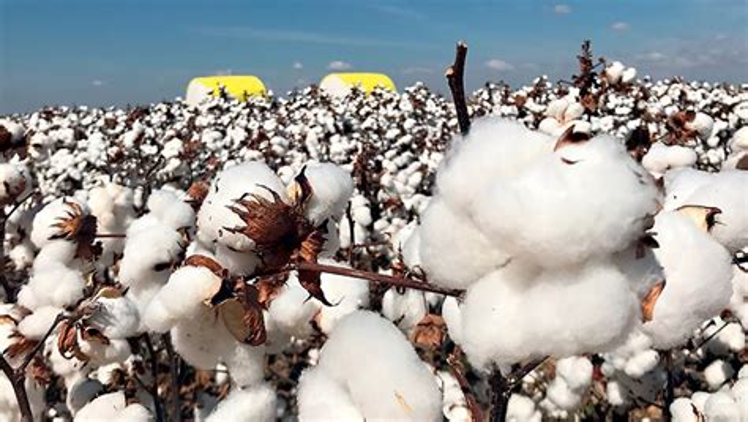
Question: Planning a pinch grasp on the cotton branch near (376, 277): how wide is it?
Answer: 0.003 m

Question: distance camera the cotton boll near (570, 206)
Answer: 0.541 m

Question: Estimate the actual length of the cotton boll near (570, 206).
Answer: 0.103 m

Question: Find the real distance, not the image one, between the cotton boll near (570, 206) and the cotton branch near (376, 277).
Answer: 0.097 m

